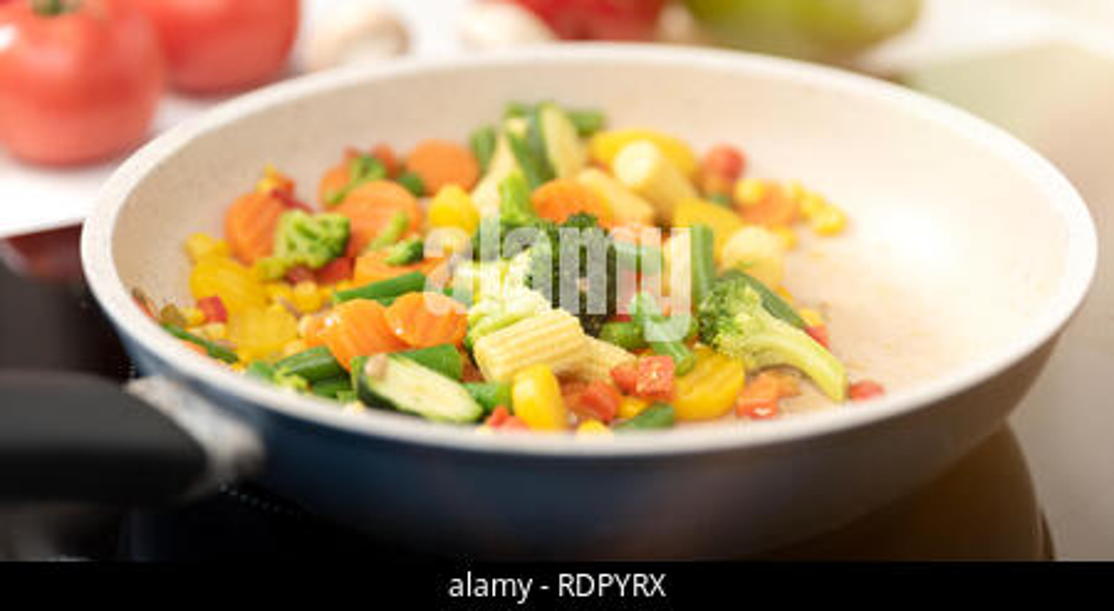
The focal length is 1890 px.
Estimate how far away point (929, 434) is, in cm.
41.9
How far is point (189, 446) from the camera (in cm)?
40.4
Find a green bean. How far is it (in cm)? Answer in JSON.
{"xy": [384, 288], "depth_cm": 50.9}
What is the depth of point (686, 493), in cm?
40.7
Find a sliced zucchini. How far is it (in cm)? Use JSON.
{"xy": [414, 389], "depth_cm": 45.3}
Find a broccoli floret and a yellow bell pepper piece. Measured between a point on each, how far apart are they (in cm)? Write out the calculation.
Broccoli floret: pixel (763, 337), depth ≈ 49.6 cm
Yellow bell pepper piece: pixel (625, 137), depth ≈ 59.3 cm
Offset across the image ≈ 7.0 cm
Depth offset = 59.3 - 49.6 = 9.7 cm
Total distance = sqrt(offset across the image^2 + depth offset^2) = sqrt(7.0^2 + 9.7^2) = 12.0 cm
